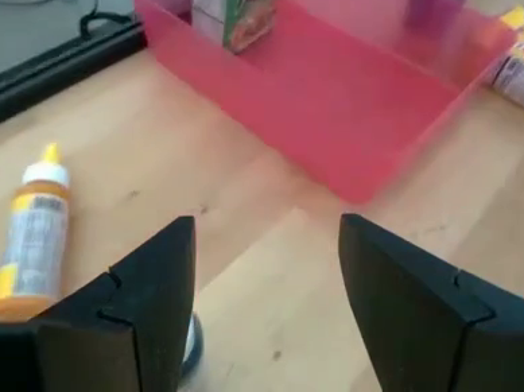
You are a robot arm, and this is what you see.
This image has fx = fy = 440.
**Should an alarm that triggers when the white cap at (46, 170) is right of the gripper in the camera view stay silent?
[1] yes
[2] no**
[1] yes

**After a quarter turn to the right, which edge would the white cap at (46, 170) be closer to, the bottom or top?
[1] top
[2] bottom**
[1] top

**After a horizontal flip (left swapped with right), which half of the image would the part of the pink tray at (345, 88) be in, left or right?
[1] left
[2] right**
[1] left

